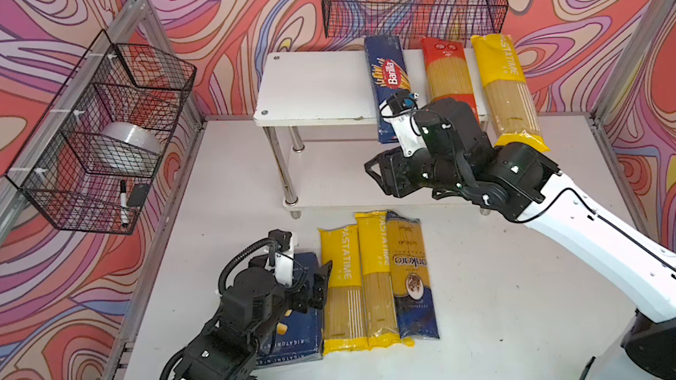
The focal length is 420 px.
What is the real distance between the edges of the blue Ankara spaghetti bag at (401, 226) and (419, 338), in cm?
24.1
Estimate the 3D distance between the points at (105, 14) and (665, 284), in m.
1.048
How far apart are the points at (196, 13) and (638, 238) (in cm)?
101.8
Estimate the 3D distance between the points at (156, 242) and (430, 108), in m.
0.828
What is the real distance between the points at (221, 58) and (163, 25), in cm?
15.1
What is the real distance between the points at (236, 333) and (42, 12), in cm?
61.6
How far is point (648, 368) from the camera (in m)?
0.479
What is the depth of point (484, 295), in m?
0.895
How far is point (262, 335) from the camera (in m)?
0.621
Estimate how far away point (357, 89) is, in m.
0.782
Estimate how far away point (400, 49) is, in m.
0.831
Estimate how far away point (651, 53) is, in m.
1.054
